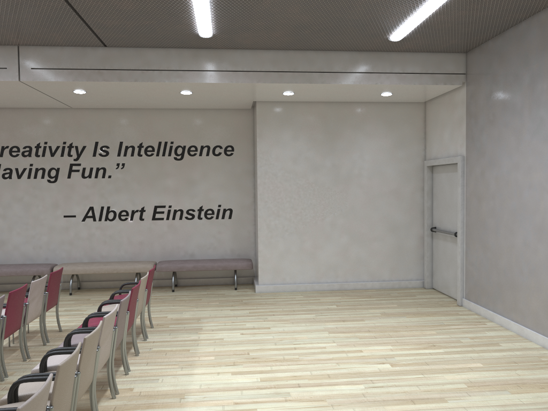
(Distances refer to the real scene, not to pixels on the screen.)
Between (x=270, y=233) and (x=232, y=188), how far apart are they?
1.38 m

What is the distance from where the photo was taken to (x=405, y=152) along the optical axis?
896 centimetres

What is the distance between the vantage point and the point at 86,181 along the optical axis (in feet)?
30.3

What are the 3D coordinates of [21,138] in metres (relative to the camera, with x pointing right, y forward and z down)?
(-4.84, 9.09, -1.28)

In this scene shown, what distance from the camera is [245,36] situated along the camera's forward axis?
255 inches

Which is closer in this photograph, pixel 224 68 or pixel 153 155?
pixel 224 68

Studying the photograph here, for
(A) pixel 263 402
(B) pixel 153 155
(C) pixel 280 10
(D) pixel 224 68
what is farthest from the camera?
(B) pixel 153 155

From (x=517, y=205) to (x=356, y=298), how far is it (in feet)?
10.2

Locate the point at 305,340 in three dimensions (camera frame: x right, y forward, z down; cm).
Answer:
(40, 600, 170)

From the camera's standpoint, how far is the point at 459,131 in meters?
7.65

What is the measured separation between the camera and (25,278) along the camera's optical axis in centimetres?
920

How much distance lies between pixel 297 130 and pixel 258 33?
2.62 m

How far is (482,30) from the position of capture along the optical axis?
632cm

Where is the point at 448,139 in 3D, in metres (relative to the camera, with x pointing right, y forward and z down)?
(2.96, 8.06, -1.12)

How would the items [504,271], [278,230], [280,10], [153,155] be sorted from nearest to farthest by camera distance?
[280,10] < [504,271] < [278,230] < [153,155]

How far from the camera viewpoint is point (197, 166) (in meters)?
9.43

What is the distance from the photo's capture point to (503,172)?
21.2 feet

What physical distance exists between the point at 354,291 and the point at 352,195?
5.88 feet

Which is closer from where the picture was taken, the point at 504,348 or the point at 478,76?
the point at 504,348

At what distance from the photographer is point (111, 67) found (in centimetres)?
690

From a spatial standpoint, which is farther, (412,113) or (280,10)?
(412,113)

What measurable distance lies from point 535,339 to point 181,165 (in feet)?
21.8

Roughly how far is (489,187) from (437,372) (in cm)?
308
